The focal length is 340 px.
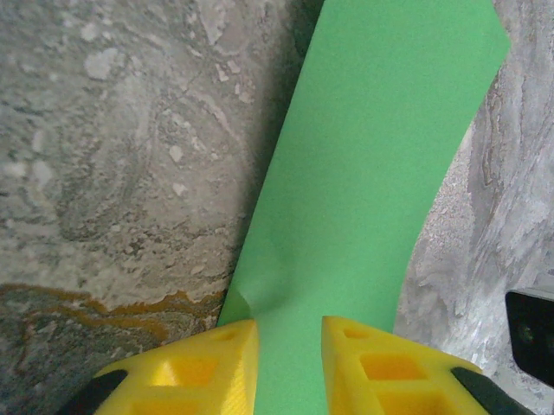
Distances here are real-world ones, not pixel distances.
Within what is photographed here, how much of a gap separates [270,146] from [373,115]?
0.136 feet

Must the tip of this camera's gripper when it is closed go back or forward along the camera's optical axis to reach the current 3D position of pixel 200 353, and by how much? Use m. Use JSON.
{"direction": "back", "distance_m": 0.023}

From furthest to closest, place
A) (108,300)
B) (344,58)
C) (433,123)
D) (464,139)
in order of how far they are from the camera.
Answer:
(464,139) > (433,123) > (344,58) > (108,300)

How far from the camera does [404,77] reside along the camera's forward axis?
10.8cm

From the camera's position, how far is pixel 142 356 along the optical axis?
0.068m

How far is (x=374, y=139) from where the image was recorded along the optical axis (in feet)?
0.347

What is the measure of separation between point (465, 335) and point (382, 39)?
0.929 feet

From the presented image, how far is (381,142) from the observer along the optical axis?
0.109 metres

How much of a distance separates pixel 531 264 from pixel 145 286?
0.508 metres

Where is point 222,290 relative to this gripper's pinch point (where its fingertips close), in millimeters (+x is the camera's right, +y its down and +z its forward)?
(-15, -16, -13)

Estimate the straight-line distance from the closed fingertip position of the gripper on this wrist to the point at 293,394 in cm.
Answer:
4.2

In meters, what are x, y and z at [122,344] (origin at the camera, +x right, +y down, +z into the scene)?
(-0.031, 0.027, 0.067)

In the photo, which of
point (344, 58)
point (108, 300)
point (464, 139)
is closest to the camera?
point (108, 300)

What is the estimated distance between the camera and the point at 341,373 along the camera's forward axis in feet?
0.202

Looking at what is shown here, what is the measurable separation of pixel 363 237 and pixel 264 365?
53 millimetres

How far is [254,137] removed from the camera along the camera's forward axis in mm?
73

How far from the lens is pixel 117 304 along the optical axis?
0.208 feet

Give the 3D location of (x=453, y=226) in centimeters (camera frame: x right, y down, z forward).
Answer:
(9.1, 1.0, 18.0)

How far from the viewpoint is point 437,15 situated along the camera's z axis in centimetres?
11.2

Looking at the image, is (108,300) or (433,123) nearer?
(108,300)

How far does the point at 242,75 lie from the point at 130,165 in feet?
0.091

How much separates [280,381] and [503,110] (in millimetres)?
174

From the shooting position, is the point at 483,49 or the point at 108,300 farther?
the point at 483,49

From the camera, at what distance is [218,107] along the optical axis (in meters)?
0.065

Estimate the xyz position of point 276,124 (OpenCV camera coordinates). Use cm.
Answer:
(-0.1, -1.9, 7.6)

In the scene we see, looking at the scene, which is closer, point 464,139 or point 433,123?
point 433,123

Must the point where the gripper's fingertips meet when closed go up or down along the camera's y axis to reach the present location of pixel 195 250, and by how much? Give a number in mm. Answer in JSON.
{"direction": "up", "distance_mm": 26}
